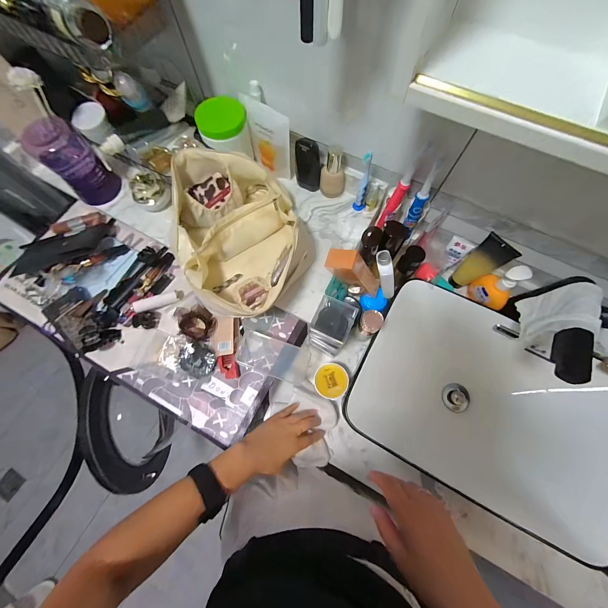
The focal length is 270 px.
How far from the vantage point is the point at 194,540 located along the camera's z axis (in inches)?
42.16

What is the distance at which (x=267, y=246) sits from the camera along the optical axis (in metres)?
0.550

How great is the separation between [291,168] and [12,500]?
1665 mm

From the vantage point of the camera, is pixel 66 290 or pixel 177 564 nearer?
pixel 66 290

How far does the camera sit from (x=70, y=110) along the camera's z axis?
1.872ft

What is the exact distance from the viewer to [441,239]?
1.824 feet

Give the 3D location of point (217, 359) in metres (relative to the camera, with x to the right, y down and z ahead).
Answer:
(-0.158, 0.102, 0.490)

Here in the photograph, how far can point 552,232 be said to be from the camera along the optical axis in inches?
19.48

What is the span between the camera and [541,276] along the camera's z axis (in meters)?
0.538

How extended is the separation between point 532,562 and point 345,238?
64.6 centimetres

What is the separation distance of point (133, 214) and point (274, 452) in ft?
1.746

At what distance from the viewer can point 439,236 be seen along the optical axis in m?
0.556

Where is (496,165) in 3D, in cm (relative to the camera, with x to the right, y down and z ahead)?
(38.5, -27.7, 53.4)

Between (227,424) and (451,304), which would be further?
(451,304)

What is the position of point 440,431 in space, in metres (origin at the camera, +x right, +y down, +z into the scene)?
(0.296, 0.276, 0.580)

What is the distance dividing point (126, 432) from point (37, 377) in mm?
788

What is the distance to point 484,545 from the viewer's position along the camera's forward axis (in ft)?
1.521

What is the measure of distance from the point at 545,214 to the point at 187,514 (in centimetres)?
75.2

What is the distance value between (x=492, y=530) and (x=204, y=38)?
981mm

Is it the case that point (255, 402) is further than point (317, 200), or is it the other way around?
point (317, 200)

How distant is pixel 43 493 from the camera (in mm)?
1113
